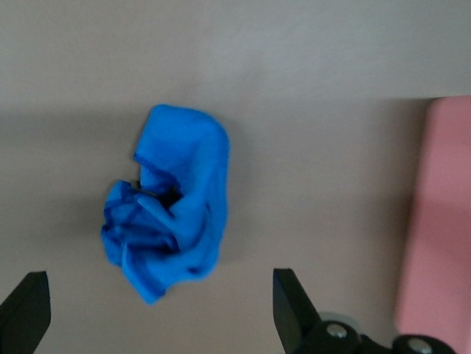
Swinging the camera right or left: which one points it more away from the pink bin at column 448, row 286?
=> left
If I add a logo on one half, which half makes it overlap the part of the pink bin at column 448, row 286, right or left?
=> right
